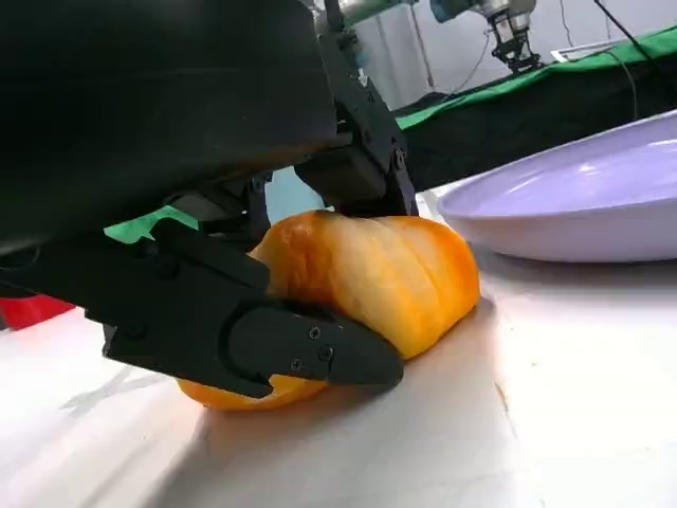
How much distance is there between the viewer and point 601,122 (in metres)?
0.71

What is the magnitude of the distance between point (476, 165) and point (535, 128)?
116mm

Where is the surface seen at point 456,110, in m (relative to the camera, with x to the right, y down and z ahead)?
(0.199, -0.259, 0.738)

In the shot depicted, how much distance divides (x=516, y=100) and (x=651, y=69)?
21.7cm

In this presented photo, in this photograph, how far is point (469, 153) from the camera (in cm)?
75.7

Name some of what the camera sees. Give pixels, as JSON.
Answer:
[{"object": "roll", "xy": [371, 274]}]

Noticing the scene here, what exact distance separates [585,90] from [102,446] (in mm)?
818

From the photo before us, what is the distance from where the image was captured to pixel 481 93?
727mm

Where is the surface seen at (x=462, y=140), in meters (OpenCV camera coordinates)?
(0.213, -0.208, 0.747)

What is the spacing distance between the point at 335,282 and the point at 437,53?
185.2cm

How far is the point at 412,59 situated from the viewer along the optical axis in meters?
1.76

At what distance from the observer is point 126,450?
15.0 centimetres

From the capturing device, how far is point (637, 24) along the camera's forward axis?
159.1 cm

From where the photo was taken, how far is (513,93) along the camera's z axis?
718mm

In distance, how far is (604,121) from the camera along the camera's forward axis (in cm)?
71.1
